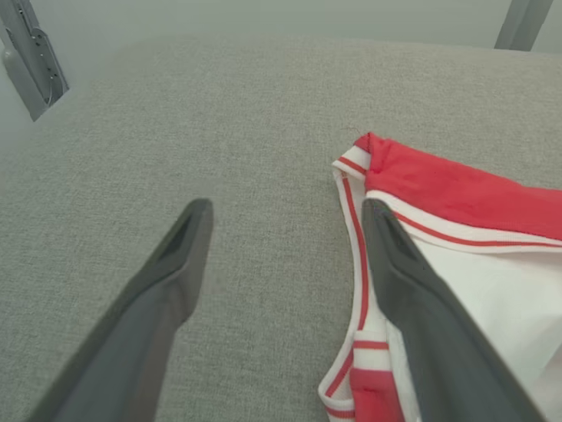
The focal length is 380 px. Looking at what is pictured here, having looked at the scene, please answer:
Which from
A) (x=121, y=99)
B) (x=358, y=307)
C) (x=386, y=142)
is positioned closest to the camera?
(x=358, y=307)

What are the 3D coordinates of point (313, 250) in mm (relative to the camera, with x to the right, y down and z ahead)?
(20, 24, 231)

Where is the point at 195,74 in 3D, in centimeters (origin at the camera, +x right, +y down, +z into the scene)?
(-8.9, -14.3, 38.1)

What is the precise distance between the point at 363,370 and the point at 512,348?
6.6 cm

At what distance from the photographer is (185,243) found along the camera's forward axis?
88 millimetres

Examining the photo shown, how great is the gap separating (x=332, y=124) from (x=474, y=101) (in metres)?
0.137

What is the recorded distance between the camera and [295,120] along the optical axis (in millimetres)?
316

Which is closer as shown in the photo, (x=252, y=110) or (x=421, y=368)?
(x=421, y=368)

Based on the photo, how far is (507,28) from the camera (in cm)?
69.6

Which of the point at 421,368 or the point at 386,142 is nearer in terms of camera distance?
the point at 421,368

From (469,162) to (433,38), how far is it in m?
0.564

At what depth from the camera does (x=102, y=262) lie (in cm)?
22.8

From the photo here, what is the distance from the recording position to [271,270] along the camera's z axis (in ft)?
0.733

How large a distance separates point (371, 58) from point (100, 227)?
0.322m

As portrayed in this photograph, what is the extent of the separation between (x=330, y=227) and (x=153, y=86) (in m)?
0.245

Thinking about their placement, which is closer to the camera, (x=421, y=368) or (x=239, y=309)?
(x=421, y=368)

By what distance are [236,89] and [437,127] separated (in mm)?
184

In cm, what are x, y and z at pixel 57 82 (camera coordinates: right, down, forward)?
(-54.0, -31.0, 86.9)

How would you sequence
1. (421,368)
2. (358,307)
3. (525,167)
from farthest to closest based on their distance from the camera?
(525,167) > (358,307) > (421,368)

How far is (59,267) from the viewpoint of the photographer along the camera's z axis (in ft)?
0.744

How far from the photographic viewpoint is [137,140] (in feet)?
0.998

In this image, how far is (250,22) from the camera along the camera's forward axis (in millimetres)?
736

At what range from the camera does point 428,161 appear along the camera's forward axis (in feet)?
0.747
